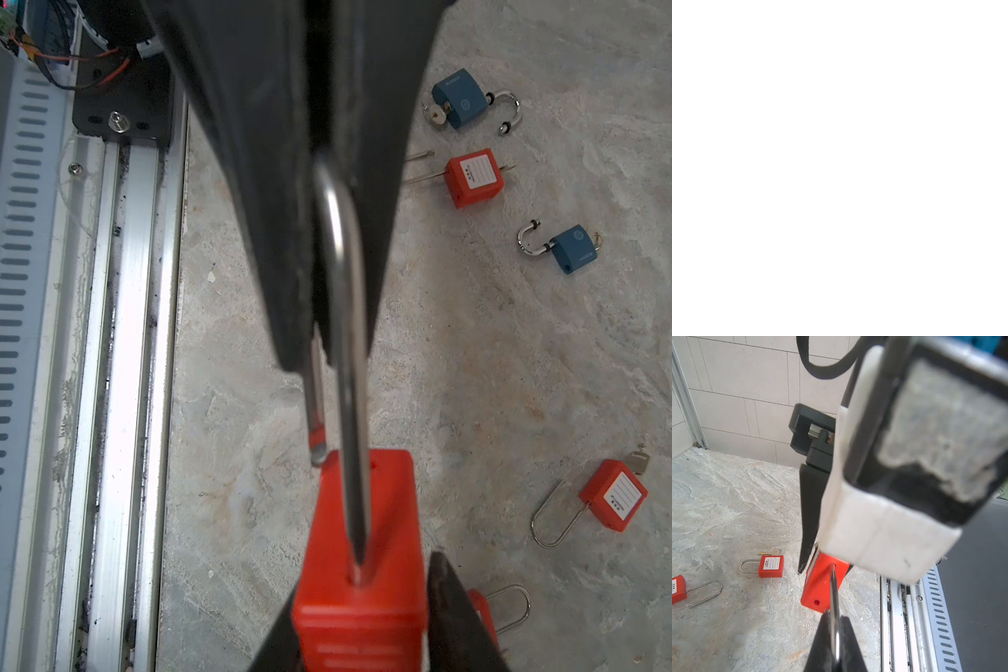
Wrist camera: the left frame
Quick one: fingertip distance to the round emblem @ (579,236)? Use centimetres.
39.3
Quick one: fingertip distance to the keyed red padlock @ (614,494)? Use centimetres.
33.4
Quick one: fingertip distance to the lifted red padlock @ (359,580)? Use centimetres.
3.8
